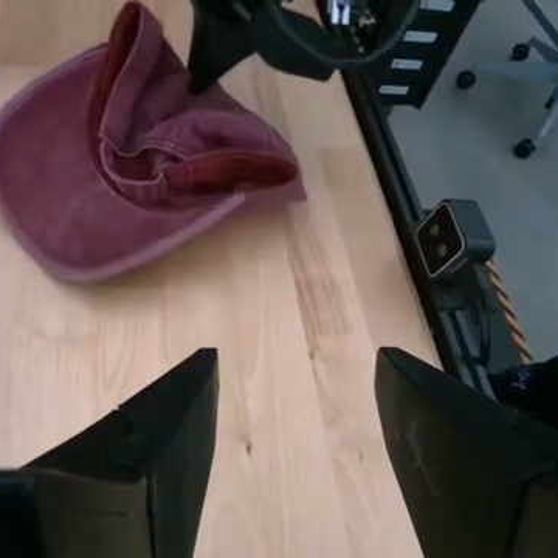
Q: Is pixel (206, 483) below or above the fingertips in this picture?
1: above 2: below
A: 2
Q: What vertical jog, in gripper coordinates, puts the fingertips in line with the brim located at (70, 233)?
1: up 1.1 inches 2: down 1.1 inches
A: 2
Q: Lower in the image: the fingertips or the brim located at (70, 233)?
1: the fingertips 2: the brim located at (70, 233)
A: 1
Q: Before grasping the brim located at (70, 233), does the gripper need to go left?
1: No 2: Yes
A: 2
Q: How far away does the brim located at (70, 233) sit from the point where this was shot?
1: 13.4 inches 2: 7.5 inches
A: 1
